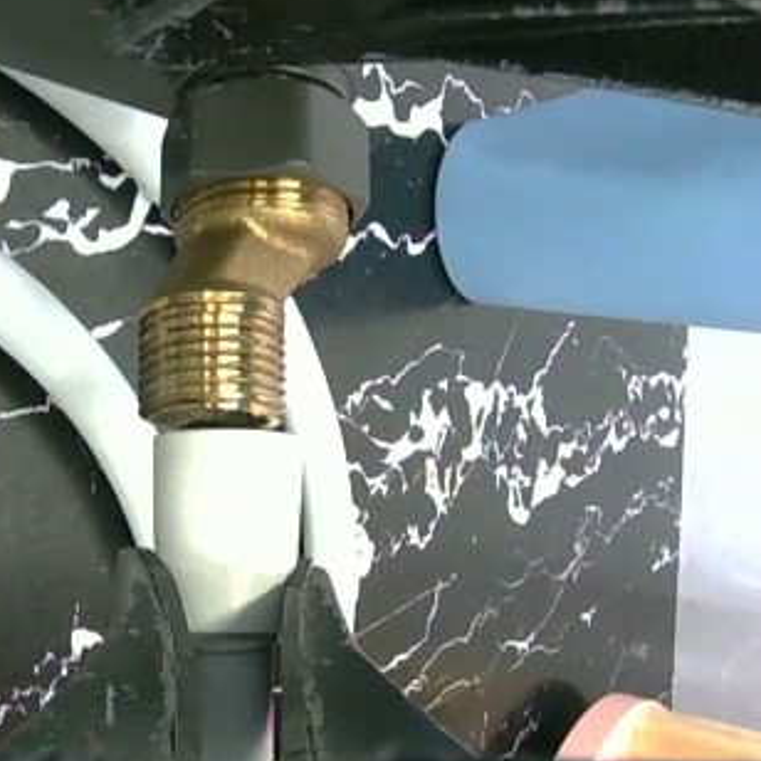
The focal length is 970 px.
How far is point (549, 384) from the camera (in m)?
0.39
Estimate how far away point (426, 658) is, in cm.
32.6
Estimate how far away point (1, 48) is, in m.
0.14
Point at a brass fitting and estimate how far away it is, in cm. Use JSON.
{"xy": [255, 235], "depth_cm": 13.3}
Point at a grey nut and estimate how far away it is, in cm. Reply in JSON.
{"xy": [277, 124], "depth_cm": 13.1}
